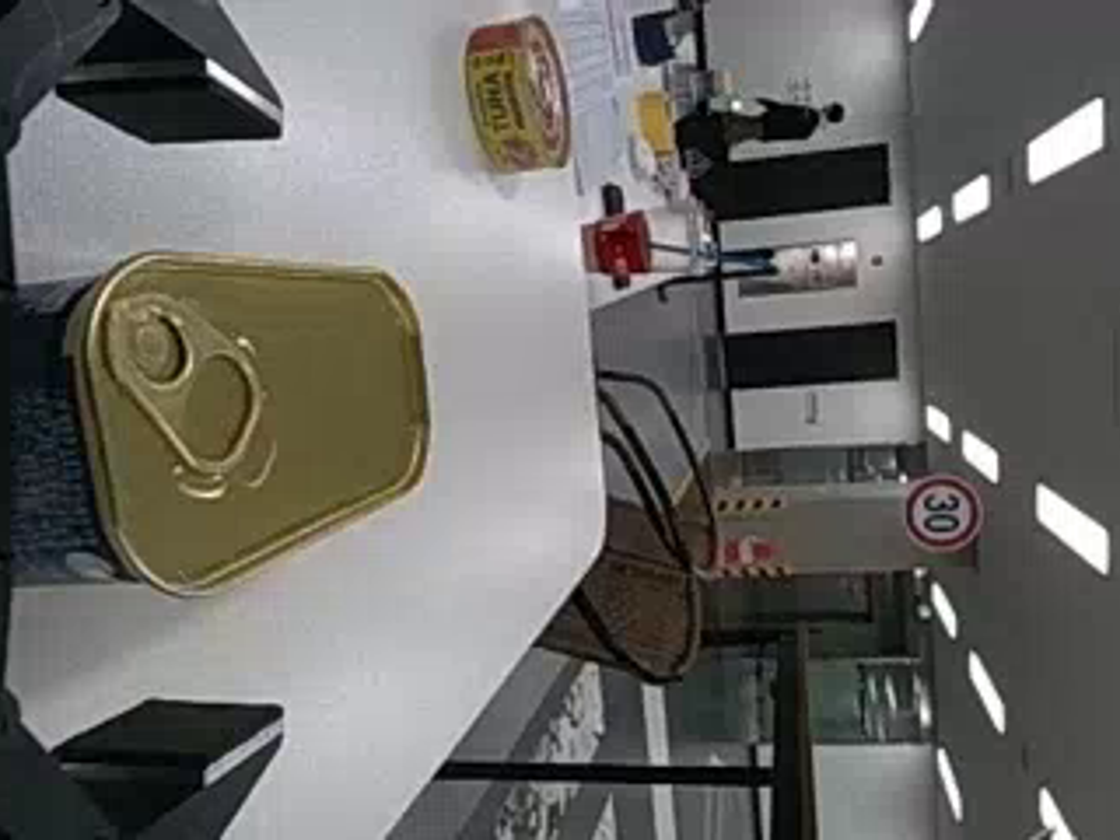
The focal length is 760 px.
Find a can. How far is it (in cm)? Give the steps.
Pixel: (222, 393)
Opposite edges: (220, 260), (220, 589)
Span in pixels = 589 - 260 = 329 px
True span: about 5.7 cm
Distance = focal length * true span / span in pixels = 760 * 5.7 / 329 = 13.2 cm
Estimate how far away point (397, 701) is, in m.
0.27
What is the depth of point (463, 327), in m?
0.35
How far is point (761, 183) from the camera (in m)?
8.54
